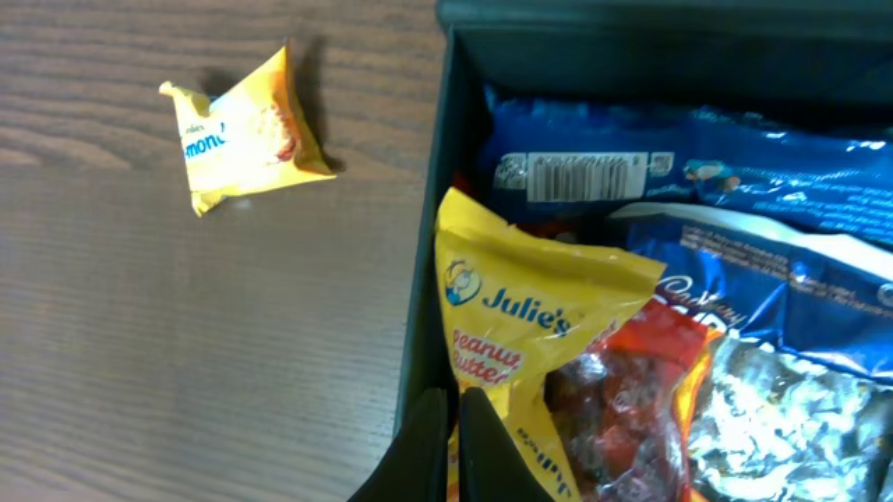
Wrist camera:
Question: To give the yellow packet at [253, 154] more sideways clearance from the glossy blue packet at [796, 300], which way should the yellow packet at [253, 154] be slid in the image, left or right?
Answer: Left

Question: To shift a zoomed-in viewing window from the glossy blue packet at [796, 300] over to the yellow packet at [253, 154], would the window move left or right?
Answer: Left

